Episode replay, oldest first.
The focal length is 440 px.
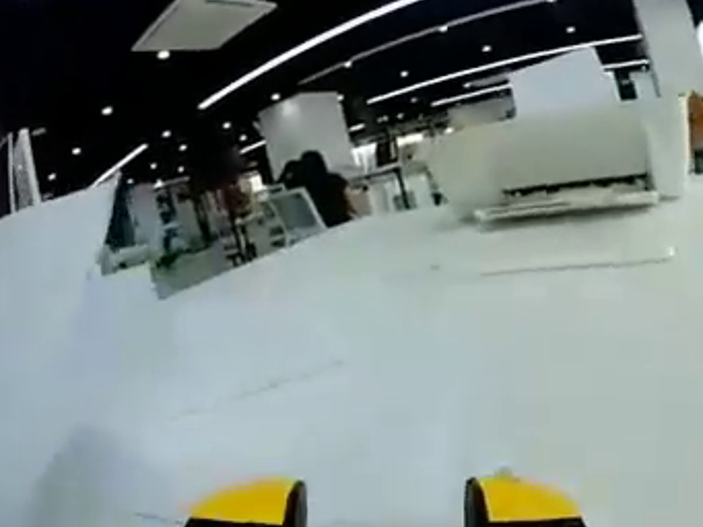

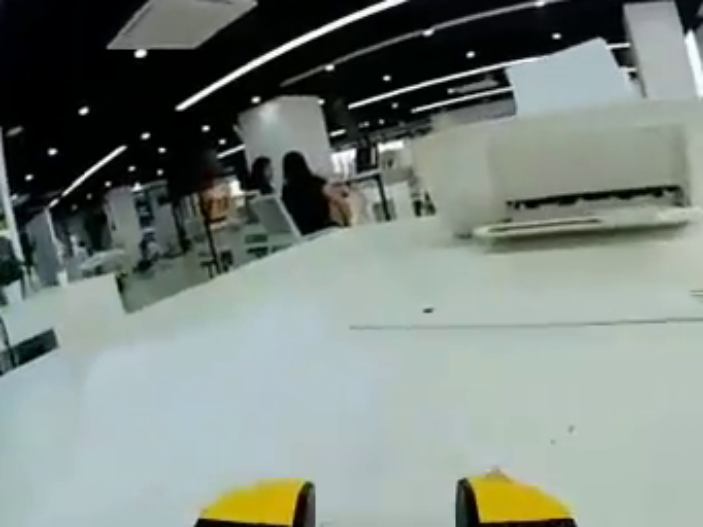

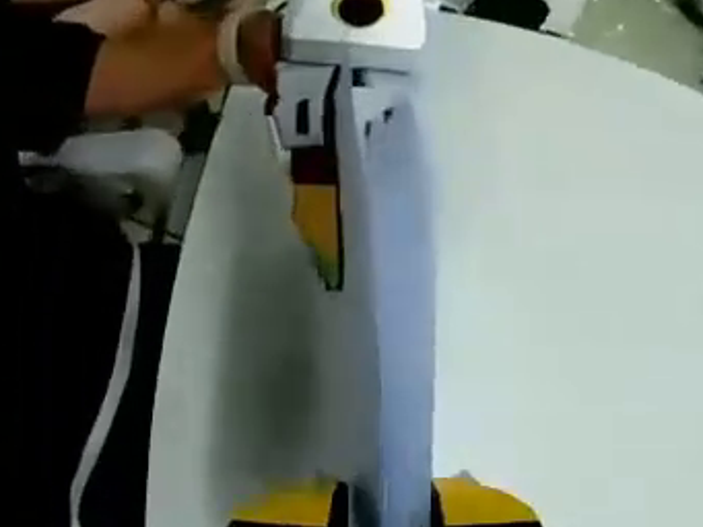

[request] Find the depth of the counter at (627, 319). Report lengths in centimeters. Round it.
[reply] 33 cm
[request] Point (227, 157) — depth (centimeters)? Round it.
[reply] 38 cm
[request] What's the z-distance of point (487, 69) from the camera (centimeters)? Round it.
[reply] 47 cm
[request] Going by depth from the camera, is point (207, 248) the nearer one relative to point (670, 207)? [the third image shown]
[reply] yep
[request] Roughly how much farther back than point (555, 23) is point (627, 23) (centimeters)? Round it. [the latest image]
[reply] 41 cm
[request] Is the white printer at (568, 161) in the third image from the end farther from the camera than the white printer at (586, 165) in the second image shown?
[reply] yep
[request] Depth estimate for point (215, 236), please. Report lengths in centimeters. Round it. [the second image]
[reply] 452 cm
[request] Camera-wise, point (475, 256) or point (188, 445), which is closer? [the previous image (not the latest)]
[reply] point (188, 445)
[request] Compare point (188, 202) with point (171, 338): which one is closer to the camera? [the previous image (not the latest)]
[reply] point (171, 338)
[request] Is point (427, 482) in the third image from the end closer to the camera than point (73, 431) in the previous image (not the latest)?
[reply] yep
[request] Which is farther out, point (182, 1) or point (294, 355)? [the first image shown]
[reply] point (182, 1)
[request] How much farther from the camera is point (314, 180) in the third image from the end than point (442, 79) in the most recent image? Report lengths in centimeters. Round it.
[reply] 276 cm
